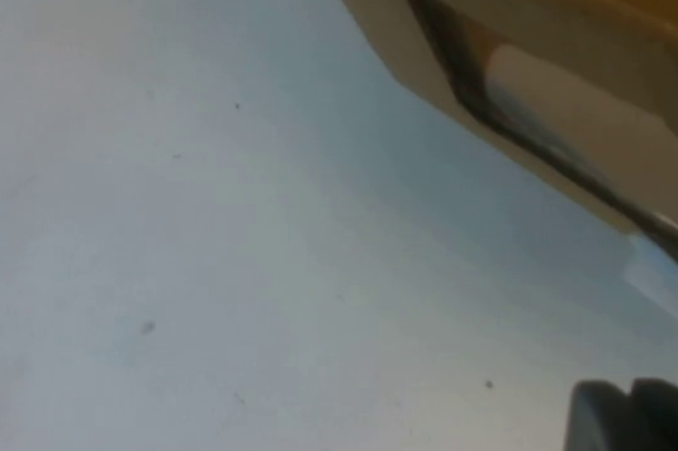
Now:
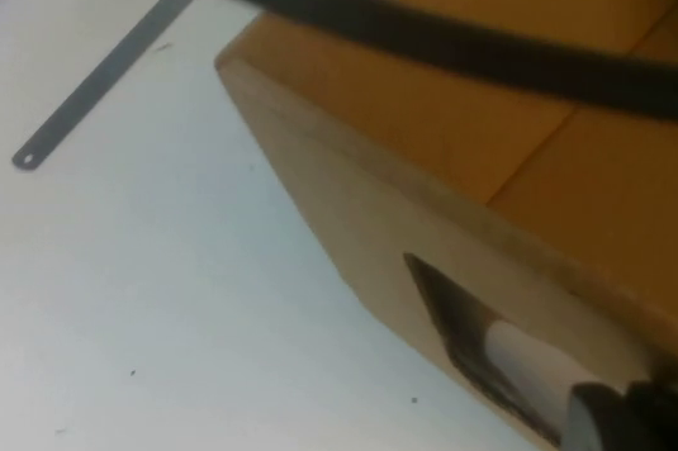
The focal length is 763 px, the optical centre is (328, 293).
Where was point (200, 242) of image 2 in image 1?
[289, 6]
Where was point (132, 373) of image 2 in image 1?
[233, 118]
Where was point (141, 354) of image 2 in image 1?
[240, 102]
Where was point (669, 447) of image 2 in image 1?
on the gripper
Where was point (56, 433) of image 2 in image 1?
[168, 170]
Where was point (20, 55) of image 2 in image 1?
out of view
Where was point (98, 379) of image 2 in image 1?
[202, 125]
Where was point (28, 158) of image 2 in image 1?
out of view
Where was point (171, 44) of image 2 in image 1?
out of view
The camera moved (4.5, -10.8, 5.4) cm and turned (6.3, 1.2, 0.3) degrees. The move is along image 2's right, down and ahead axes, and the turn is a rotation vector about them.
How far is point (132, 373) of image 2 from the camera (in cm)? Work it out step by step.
In image 1: (233, 118)
Lens distortion: small
Corrected for the turn = (233, 118) rotated by (-6.3, -1.2, -0.3) degrees = (218, 205)
Disparity in y = 205 - 373 = -168 px
Pixels from centre = 205 - 293 = -88 px
Depth = (focal length × move down - pixels from centre × move ahead) / disparity = (763 × (-10.8) - (-88) × 5.4) / (-168) = (-8240.4 - (-475.2)) / (-168) = -7765.2 / (-168) = 46.2 cm
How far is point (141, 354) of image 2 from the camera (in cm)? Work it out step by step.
In image 1: (240, 102)
Lens distortion: small
Corrected for the turn = (240, 102) rotated by (-6.3, -1.2, -0.3) degrees = (225, 189)
Disparity in y = 189 - 354 = -165 px
Pixels from centre = 189 - 293 = -104 px
Depth = (focal length × move down - pixels from centre × move ahead) / disparity = (763 × (-10.8) - (-104) × 5.4) / (-165) = (-8240.4 - (-561.6)) / (-165) = -7678.8 / (-165) = 46.5 cm
